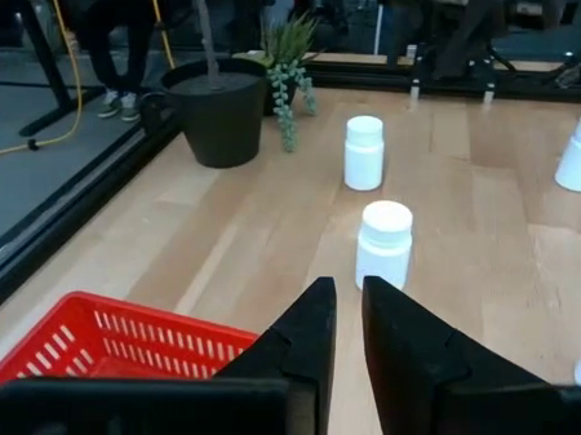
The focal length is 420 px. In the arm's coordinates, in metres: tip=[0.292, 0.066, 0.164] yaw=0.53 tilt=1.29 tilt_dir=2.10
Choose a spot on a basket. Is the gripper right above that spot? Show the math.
Basket: at (101, 337)
Spot straight below the gripper: below the picture
Offset right in the picture ≈ -0.146 m
Offset up in the picture ≈ 0.107 m
Picture right, in the arm's axes = (cos(yaw), sin(yaw)) = (cos(0.53), sin(0.53)) = (0.863, 0.506)
Picture up, in the arm's axes = (-sin(yaw), cos(yaw)) = (-0.506, 0.863)
Move = offset right × picture right + offset up × picture up = -0.146 × (0.863, 0.506) + 0.107 × (-0.506, 0.863) = (-0.180, 0.018) m
New position = tip + move = (0.292, 0.066) + (-0.180, 0.018) = (0.112, 0.084) m
Distance to move = √((-0.180)² + 0.018²) = 0.181 m
Lined up (within 0.02 m)? 0.181 ≥ 0.02, so no
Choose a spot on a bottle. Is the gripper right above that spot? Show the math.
Bottle: at (385, 238)
Spot straight below the gripper: below the picture
Offset right in the picture ≈ 0.049 m
Offset up in the picture ≈ 0.152 m
Picture right, in the arm's axes = (cos(yaw), sin(yaw)) = (cos(0.53), sin(0.53)) = (0.863, 0.506)
Picture up, in the arm's axes = (-sin(yaw), cos(yaw)) = (-0.506, 0.863)
Move = offset right × picture right + offset up × picture up = 0.049 × (0.863, 0.506) + 0.152 × (-0.506, 0.863) = (-0.035, 0.156) m
New position = tip + move = (0.292, 0.066) + (-0.035, 0.156) = (0.257, 0.222) m
Distance to move = √((-0.035)² + 0.156²) = 0.160 m
Lined up (within 0.02 m)? 0.160 ≥ 0.02, so no
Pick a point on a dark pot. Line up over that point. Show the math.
Dark pot: at (218, 111)
Spot straight below the gripper: below the picture
Offset right in the picture ≈ -0.093 m
Offset up in the picture ≈ 0.342 m
Picture right, in the arm's axes = (cos(yaw), sin(yaw)) = (cos(0.53), sin(0.53)) = (0.863, 0.506)
Picture up, in the arm's axes = (-sin(yaw), cos(yaw)) = (-0.506, 0.863)
Move = offset right × picture right + offset up × picture up = -0.093 × (0.863, 0.506) + 0.342 × (-0.506, 0.863) = (-0.253, 0.248) m
New position = tip + move = (0.292, 0.066) + (-0.253, 0.248) = (0.039, 0.314) m
Distance to move = √((-0.253)² + 0.248²) = 0.354 m
Already lined up (within 0.02 m)? 0.354 ≥ 0.02, so no
